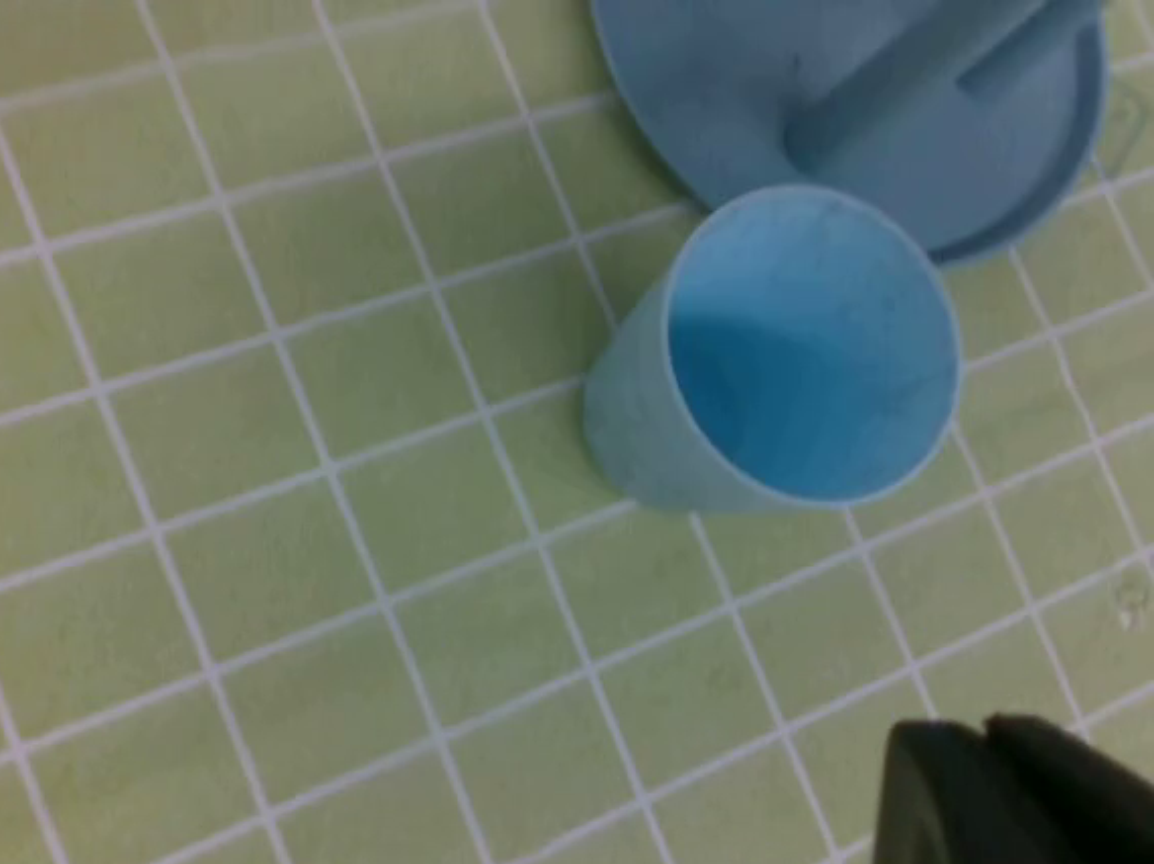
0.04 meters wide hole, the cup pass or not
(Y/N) N
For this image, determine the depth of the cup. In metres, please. 0.355
